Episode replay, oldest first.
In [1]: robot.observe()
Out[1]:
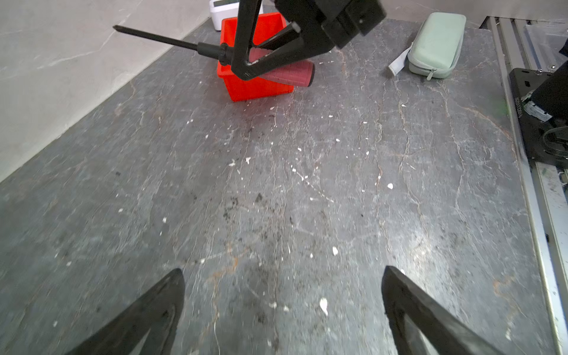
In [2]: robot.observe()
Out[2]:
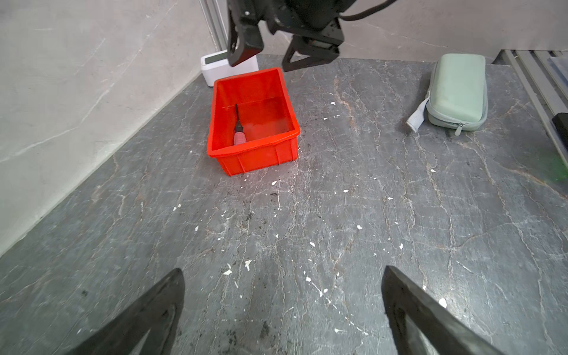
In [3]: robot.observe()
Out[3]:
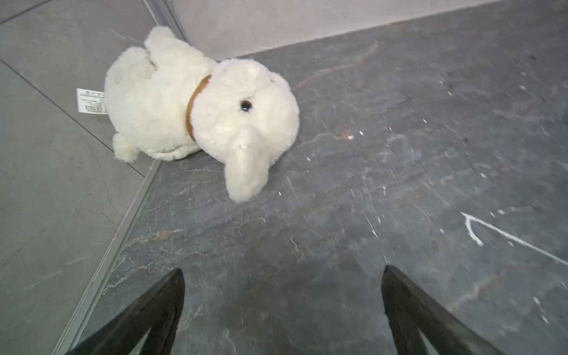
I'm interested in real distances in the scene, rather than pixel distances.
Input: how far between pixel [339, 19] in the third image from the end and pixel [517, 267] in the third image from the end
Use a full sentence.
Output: Pixel [339, 19] in the third image from the end and pixel [517, 267] in the third image from the end sit about 291 mm from each other.
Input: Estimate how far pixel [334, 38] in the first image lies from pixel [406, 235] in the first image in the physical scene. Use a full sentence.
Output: A straight line from pixel [406, 235] in the first image to pixel [334, 38] in the first image would be 218 mm long.
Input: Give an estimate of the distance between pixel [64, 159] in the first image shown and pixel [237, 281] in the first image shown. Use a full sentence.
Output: The vector from pixel [64, 159] in the first image shown to pixel [237, 281] in the first image shown has a length of 379 mm.
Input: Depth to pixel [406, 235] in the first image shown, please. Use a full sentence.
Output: Judging by eye, pixel [406, 235] in the first image shown is 232 mm from the camera.
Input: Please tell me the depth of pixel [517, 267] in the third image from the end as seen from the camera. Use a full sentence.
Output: Along the camera's viewing axis, pixel [517, 267] in the third image from the end is 206 mm out.
